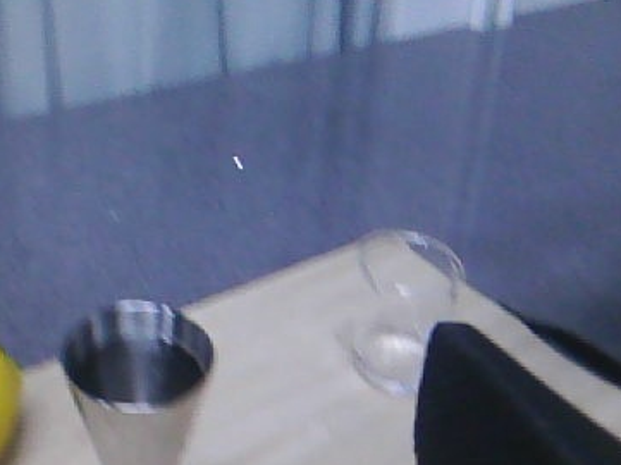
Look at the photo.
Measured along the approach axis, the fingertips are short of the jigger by 5 inches.
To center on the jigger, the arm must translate left.
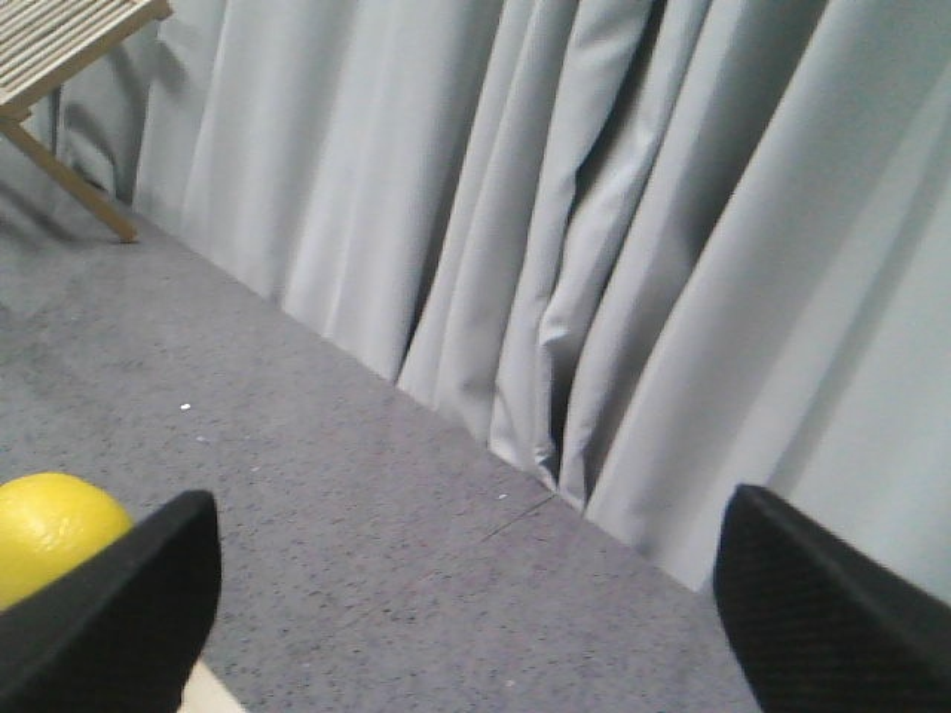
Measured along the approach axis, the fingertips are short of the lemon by 8 inches.
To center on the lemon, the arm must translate left.
